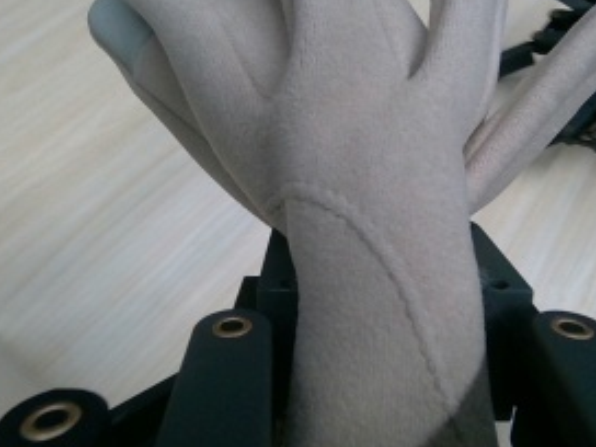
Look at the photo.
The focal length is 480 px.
Euclidean the surface at <119, 288>–the beige glove near <360, 178> ... 10.0 in
camera depth of the beige glove near <360, 178> ... 3.3 in
real distance the surface at <204, 77> to the surface at <410, 139> ... 1.7 in
the surface at <566, 187> observed depth ... 14.7 in
the surface at <279, 274> camera range ... 3.4 in
measured depth of the surface at <204, 77> ... 3.9 in
depth gap the surface at <119, 288> vs the surface at <450, 342> ... 9.0 in
nearest pick (the surface at <410, 139>, the surface at <69, 264>) ... the surface at <410, 139>
